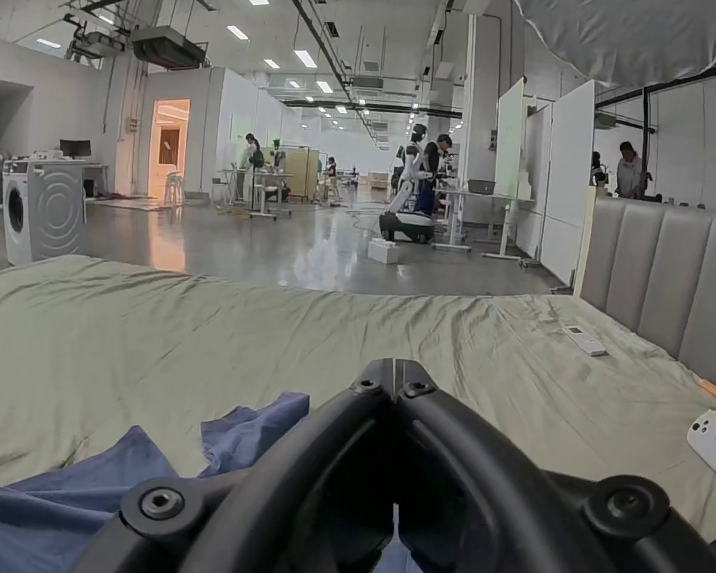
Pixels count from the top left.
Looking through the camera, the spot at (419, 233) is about 13.7 ft away.
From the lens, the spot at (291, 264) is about 10.3 ft away.
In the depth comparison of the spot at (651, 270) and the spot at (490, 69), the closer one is the spot at (651, 270).
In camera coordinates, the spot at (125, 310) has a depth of 2.4 ft.
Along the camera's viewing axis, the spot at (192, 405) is 1.6 ft out.
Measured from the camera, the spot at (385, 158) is 24.3 ft away.
